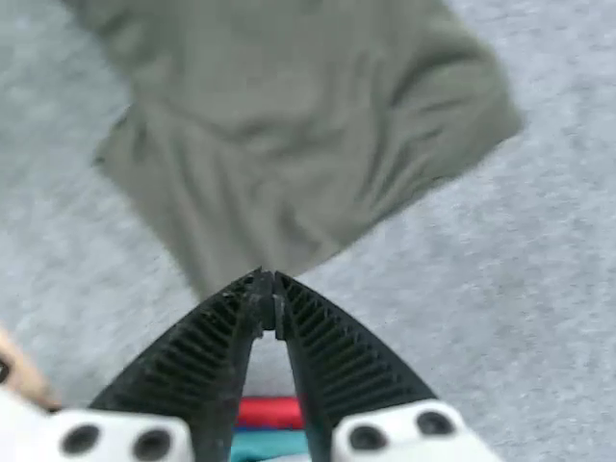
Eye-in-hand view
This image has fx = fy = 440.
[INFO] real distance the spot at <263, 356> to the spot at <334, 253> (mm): 81
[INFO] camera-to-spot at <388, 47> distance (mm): 226
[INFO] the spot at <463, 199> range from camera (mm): 258
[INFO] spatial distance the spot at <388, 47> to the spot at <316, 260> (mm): 123
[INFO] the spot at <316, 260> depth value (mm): 260
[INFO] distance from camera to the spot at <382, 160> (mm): 245
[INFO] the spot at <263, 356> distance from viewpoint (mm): 276
